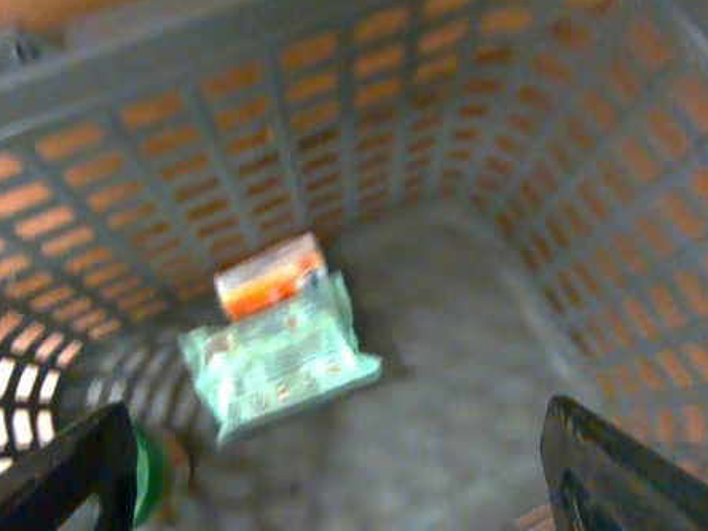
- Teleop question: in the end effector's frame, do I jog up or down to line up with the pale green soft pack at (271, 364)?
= down
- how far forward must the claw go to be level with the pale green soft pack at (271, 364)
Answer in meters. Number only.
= 0.215
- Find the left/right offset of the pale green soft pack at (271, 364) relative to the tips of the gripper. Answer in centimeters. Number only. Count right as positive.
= -4.9
